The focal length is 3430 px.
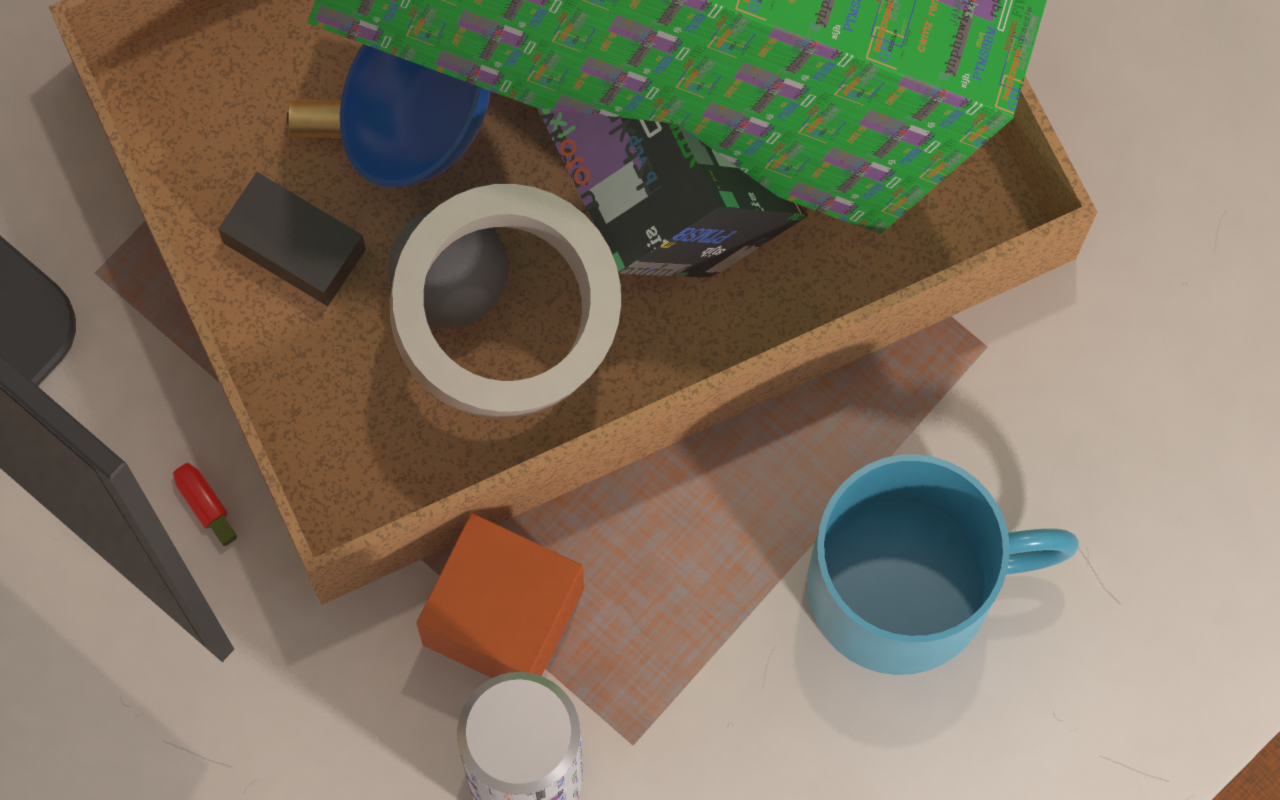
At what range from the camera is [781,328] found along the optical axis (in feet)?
5.417

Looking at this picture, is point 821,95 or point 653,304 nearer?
point 821,95

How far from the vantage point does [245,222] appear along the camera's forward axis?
1.637m

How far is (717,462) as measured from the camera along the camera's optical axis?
1.637 metres

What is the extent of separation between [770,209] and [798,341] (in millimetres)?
67

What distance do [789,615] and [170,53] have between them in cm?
41.0

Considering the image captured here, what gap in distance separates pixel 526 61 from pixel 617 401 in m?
0.186

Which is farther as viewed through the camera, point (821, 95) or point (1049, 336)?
point (1049, 336)

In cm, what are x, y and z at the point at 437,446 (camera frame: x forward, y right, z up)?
(163.5, -9.6, -2.2)

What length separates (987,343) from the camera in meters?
1.653

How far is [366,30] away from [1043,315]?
356 millimetres

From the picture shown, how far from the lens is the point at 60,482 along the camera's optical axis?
1.342 m

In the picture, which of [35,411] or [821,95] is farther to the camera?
[821,95]

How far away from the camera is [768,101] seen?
4.925 ft

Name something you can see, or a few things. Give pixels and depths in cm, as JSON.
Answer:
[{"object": "mug", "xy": [916, 563], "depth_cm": 162.1}, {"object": "bowl", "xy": [406, 118], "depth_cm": 165.2}]

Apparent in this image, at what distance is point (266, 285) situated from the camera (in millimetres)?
1654

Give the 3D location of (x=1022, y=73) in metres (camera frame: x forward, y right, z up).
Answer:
(1.441, 0.160, 0.137)

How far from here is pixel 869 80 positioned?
1444 millimetres
